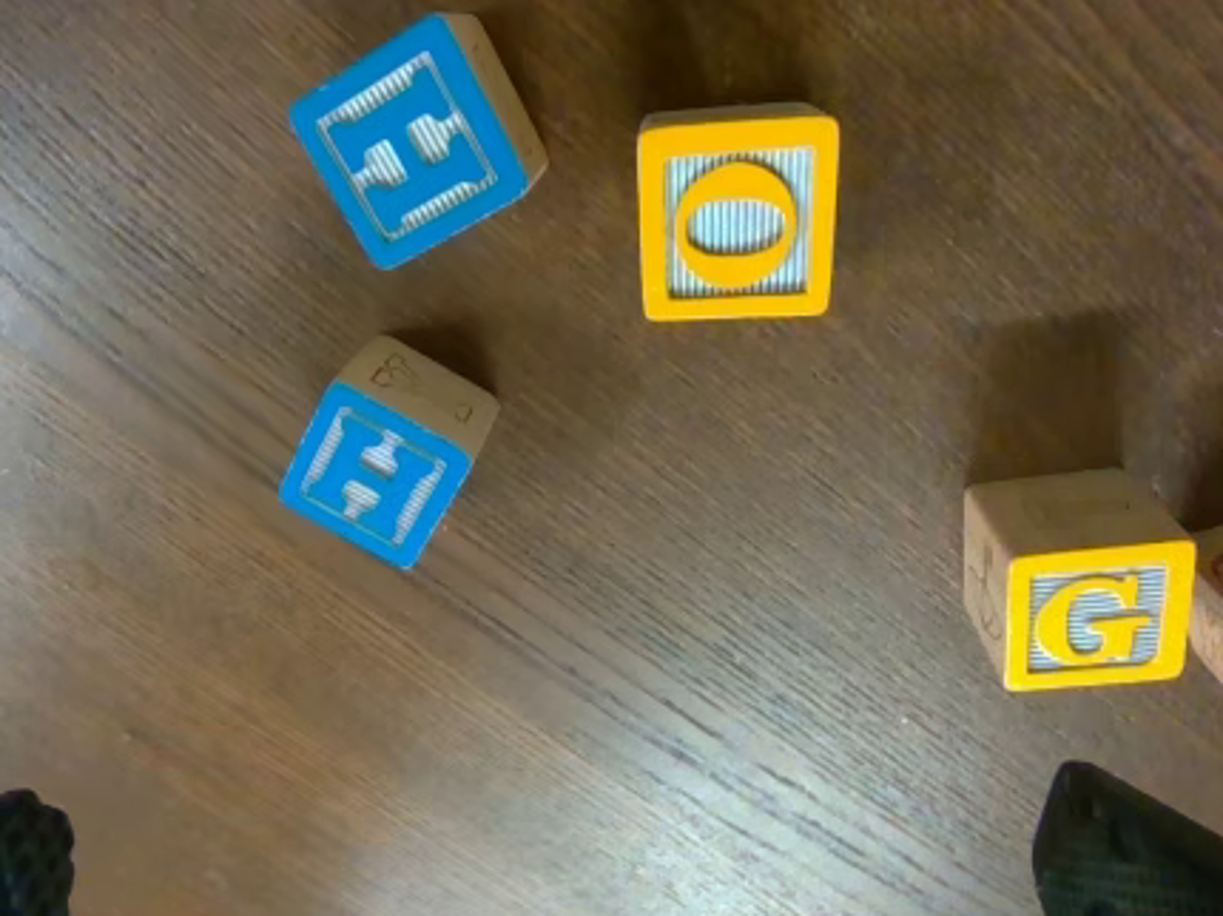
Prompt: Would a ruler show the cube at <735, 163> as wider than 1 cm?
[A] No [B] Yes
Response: B

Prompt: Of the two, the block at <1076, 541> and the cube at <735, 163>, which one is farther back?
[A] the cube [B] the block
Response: B

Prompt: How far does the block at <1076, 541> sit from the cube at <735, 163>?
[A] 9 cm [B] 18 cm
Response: A

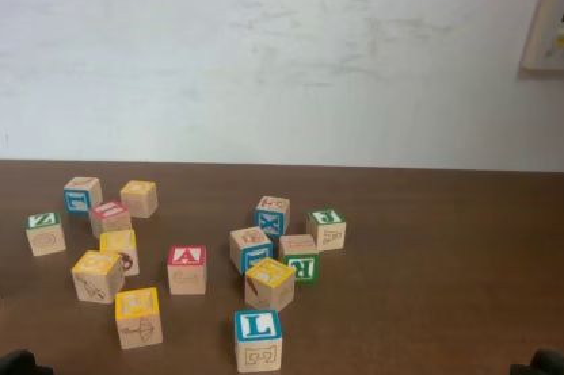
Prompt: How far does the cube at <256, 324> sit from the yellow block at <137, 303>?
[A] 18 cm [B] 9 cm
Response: B

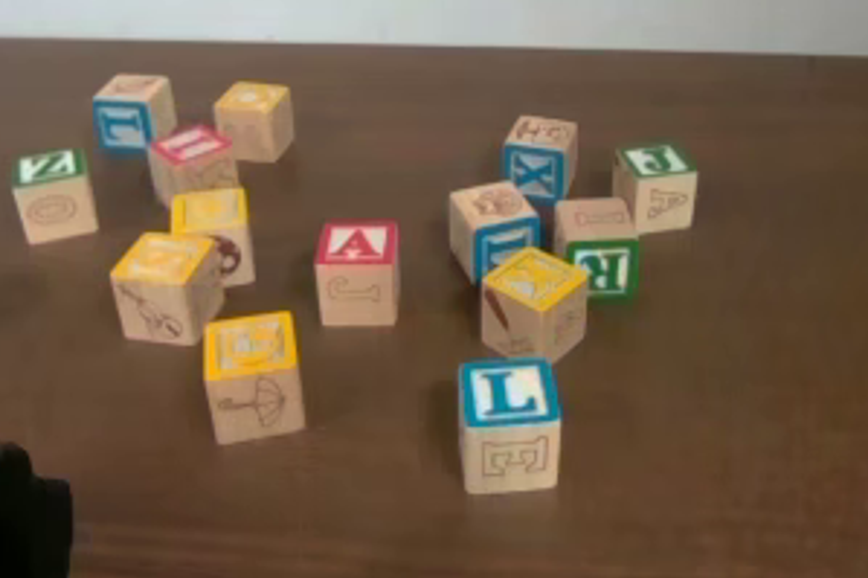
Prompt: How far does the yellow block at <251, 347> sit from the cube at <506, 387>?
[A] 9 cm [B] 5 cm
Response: A

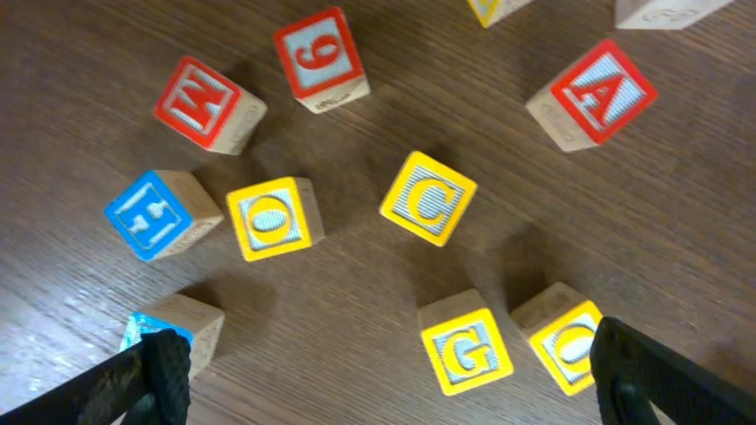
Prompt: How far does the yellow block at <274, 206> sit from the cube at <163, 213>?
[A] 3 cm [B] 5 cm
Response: B

